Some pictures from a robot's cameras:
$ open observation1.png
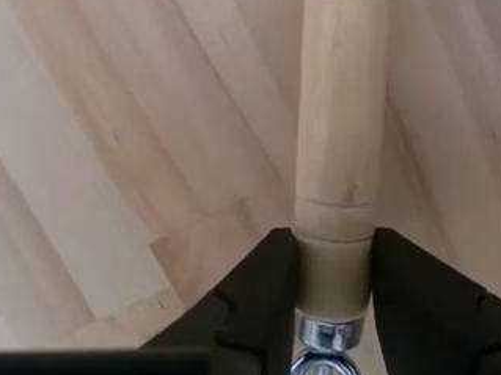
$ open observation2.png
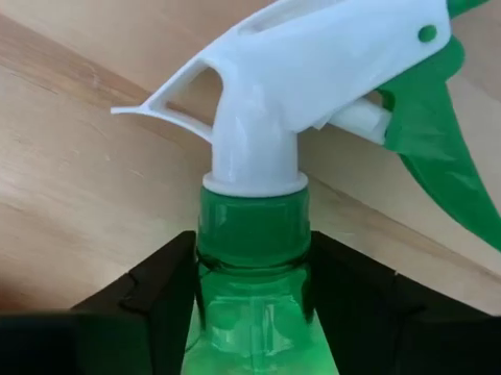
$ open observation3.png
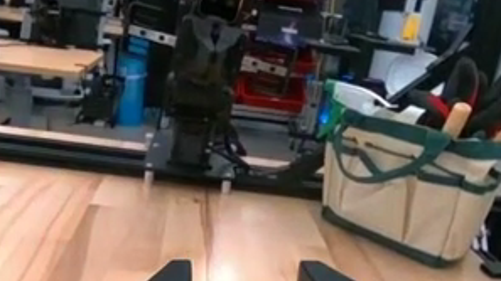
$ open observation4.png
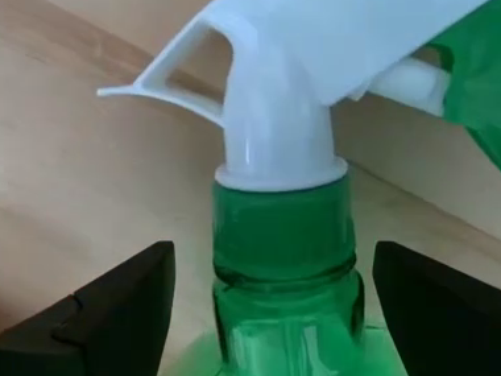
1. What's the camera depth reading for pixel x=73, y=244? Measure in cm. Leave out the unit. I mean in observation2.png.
13.0
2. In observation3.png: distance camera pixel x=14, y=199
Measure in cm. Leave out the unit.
60.0
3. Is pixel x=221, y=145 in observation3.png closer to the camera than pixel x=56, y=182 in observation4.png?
nope
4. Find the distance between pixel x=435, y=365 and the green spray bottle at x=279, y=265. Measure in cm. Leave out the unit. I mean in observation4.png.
3.5
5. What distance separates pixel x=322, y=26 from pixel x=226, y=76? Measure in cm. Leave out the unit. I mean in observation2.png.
2.3
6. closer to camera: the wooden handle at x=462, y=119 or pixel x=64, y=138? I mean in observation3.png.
wooden handle at x=462, y=119
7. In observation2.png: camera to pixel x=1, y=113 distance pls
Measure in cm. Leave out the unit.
10.0
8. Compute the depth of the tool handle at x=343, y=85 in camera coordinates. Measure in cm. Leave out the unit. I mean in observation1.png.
9.3
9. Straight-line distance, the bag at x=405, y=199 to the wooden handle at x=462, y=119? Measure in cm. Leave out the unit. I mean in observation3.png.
10.4
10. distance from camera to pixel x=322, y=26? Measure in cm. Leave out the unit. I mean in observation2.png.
7.5
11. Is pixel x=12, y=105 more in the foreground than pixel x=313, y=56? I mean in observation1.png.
nope
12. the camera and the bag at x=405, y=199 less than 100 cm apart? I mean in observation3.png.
yep
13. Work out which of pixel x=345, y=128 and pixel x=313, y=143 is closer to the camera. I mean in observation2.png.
pixel x=345, y=128
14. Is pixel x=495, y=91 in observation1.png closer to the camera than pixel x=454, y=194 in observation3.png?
yep
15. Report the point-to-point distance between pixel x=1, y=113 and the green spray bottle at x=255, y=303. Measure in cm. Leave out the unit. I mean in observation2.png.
9.7
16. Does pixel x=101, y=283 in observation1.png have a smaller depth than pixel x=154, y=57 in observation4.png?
nope
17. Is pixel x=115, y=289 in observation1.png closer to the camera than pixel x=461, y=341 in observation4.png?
nope
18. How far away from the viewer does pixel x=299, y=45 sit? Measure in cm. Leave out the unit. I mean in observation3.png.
451.6
